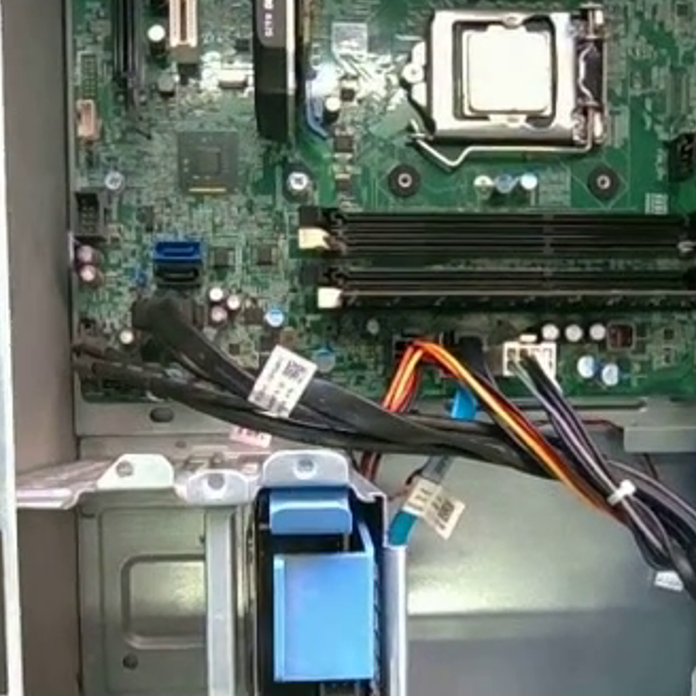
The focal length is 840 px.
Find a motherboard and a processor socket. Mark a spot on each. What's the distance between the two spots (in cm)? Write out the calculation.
Motherboard: pixel (357, 147), depth: about 30.6 cm
Processor socket: pixel (495, 75), depth: about 30.4 cm
Offset in the image plane: about 5.6 cm
Depth offset = 30.6 - 30.4 = 0.2 cm
Total distance = sqrt(offset in the image plane^2 + depth offset^2) = sqrt(5.6^2 + 0.2^2) = 5.6 cm
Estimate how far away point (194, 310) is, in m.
0.304
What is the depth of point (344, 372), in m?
0.309
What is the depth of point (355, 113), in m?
0.306
